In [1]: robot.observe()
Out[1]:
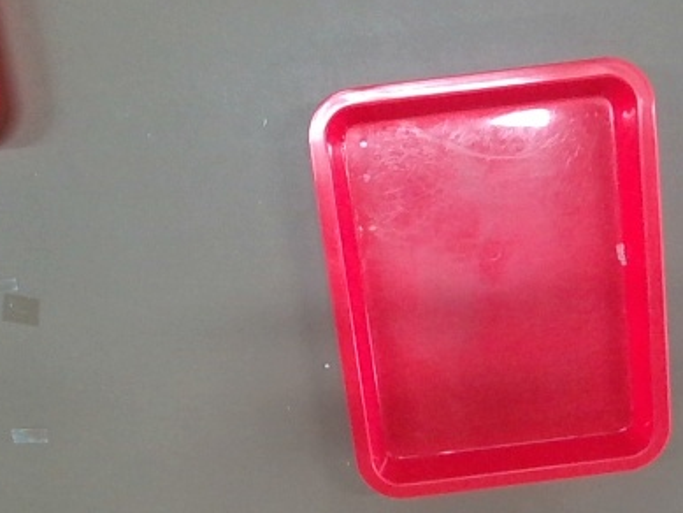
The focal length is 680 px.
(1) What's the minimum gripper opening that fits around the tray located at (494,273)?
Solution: It measures about 10.3 inches.
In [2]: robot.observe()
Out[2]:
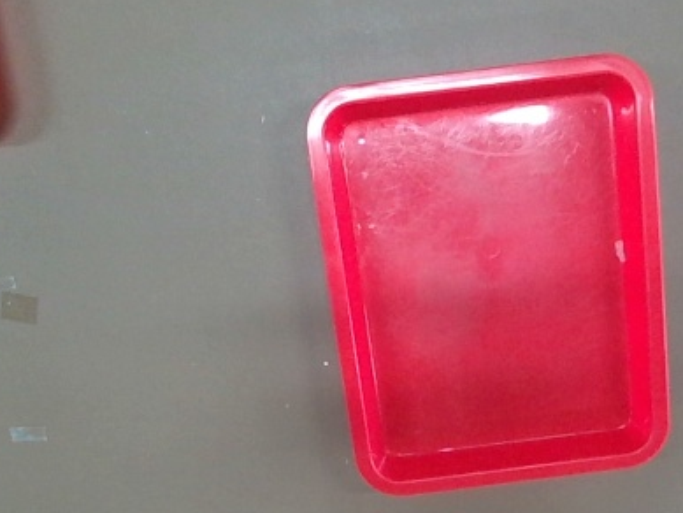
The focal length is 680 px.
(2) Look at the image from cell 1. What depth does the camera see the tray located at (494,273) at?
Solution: Its depth is about 22.1 inches.
